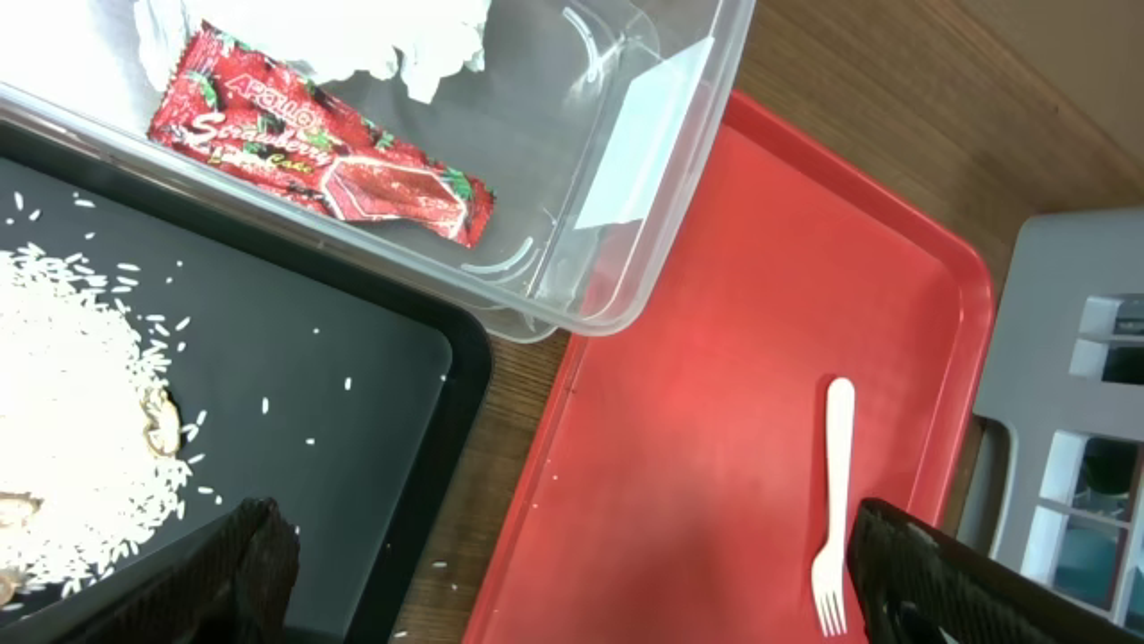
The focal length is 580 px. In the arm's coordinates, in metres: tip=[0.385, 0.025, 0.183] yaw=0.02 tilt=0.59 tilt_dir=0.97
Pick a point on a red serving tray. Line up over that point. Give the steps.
Red serving tray: pixel (717, 394)
Going straight down, the gripper lands at: (422, 399)
Offset right in the picture ≈ 0.167 m
Offset up in the picture ≈ -0.002 m
Picture right, in the arm's axes = (cos(yaw), sin(yaw)) = (cos(0.02), sin(0.02)) = (1.000, 0.020)
Picture up, in the arm's axes = (-sin(yaw), cos(yaw)) = (-0.020, 1.000)
Move = offset right × picture right + offset up × picture up = 0.167 × (1.000, 0.020) + (-0.002) × (-0.020, 1.000) = (0.167, 0.001) m
New position = tip + move = (0.385, 0.025) + (0.167, 0.001) = (0.552, 0.026) m
Distance to move = √(0.167² + 0.001²) = 0.167 m
Lined up already (within 0.02 m)? 0.167 ≥ 0.02, so no
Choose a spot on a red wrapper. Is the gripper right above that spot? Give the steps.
Red wrapper: pixel (322, 160)
Going straight down, the gripper lands at: (422, 399)
Offset right in the picture ≈ -0.045 m
Offset up in the picture ≈ 0.104 m
Picture right, in the arm's axes = (cos(yaw), sin(yaw)) = (cos(0.02), sin(0.02)) = (1.000, 0.020)
Picture up, in the arm's axes = (-sin(yaw), cos(yaw)) = (-0.020, 1.000)
Move = offset right × picture right + offset up × picture up = -0.045 × (1.000, 0.020) + 0.104 × (-0.020, 1.000) = (-0.047, 0.103) m
New position = tip + move = (0.385, 0.025) + (-0.047, 0.103) = (0.338, 0.128) m
Distance to move = √((-0.047)² + 0.103²) = 0.113 m
Lined up (within 0.02 m)? 0.113 ≥ 0.02, so no
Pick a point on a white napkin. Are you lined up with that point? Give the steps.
White napkin: pixel (403, 36)
Going straight down, the gripper lands at: (422, 399)
Offset right in the picture ≈ -0.015 m
Offset up in the picture ≈ 0.156 m
Picture right, in the arm's axes = (cos(yaw), sin(yaw)) = (cos(0.02), sin(0.02)) = (1.000, 0.020)
Picture up, in the arm's axes = (-sin(yaw), cos(yaw)) = (-0.020, 1.000)
Move = offset right × picture right + offset up × picture up = -0.015 × (1.000, 0.020) + 0.156 × (-0.020, 1.000) = (-0.018, 0.156) m
New position = tip + move = (0.385, 0.025) + (-0.018, 0.156) = (0.367, 0.181) m
Distance to move = √((-0.018)² + 0.156²) = 0.157 m
Lined up (within 0.02 m)? 0.157 ≥ 0.02, so no
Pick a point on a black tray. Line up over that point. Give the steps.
Black tray: pixel (322, 412)
Going straight down, the gripper lands at: (422, 399)
Offset right in the picture ≈ -0.043 m
Offset up in the picture ≈ -0.004 m
Picture right, in the arm's axes = (cos(yaw), sin(yaw)) = (cos(0.02), sin(0.02)) = (1.000, 0.020)
Picture up, in the arm's axes = (-sin(yaw), cos(yaw)) = (-0.020, 1.000)
Move = offset right × picture right + offset up × picture up = -0.043 × (1.000, 0.020) + (-0.004) × (-0.020, 1.000) = (-0.043, -0.005) m
New position = tip + move = (0.385, 0.025) + (-0.043, -0.005) = (0.342, 0.020) m
Distance to move = √((-0.043)² + (-0.005)²) = 0.043 m
Lined up already (within 0.02 m)? 0.043 ≥ 0.02, so no
